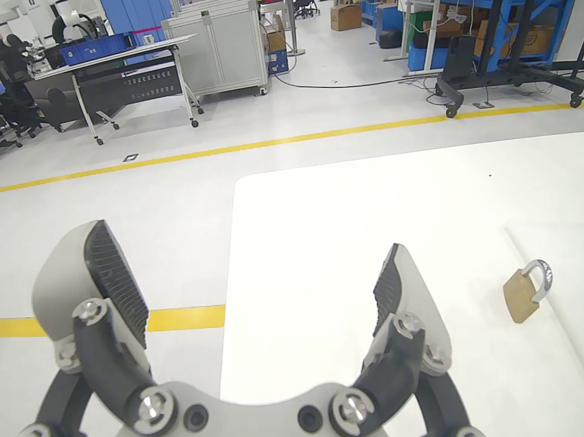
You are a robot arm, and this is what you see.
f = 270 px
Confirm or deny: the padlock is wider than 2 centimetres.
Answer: Yes
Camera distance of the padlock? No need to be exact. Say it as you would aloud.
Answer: Twenty-five centimetres
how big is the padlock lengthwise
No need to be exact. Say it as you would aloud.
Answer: Six centimetres
